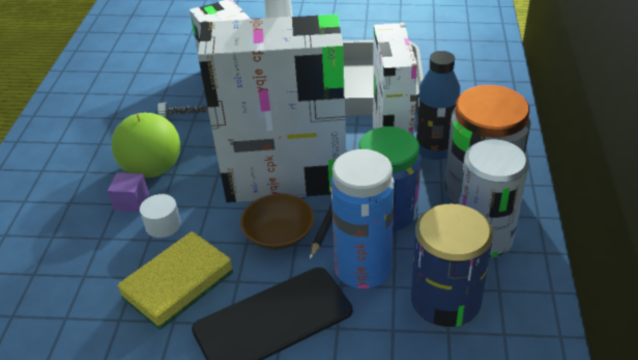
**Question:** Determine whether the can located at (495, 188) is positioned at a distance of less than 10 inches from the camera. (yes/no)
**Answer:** no

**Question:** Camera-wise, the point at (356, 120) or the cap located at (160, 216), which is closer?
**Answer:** the cap located at (160, 216)

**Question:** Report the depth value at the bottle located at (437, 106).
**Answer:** about 33.3 inches

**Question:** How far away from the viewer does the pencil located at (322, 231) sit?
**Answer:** about 31.7 inches

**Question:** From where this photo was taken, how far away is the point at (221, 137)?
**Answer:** about 31.3 inches

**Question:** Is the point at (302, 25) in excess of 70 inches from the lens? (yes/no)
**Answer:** no

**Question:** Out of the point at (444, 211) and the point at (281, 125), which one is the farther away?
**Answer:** the point at (281, 125)

